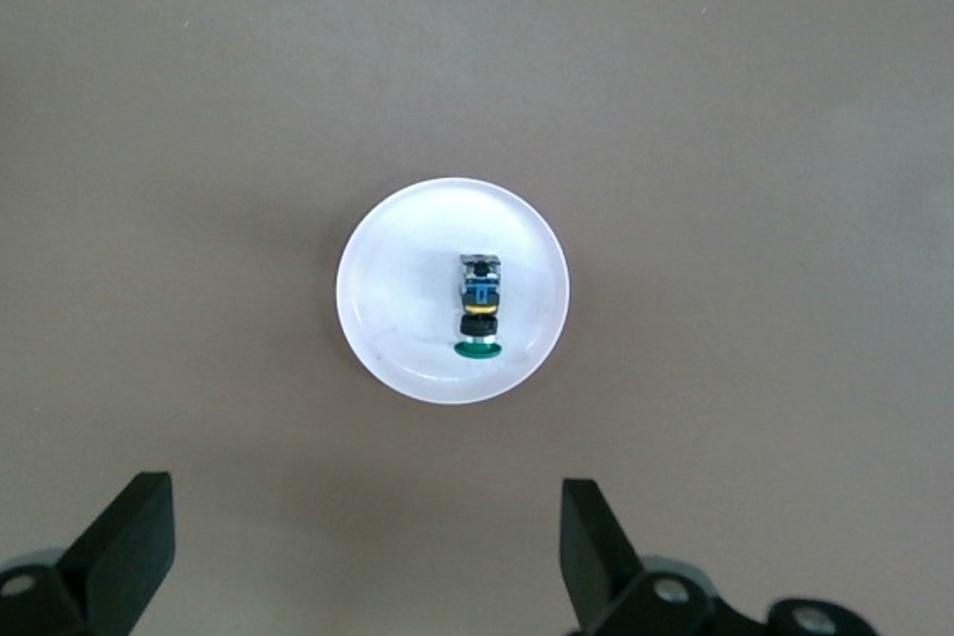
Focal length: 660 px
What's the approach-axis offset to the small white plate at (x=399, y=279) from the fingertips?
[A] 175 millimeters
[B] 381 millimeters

B

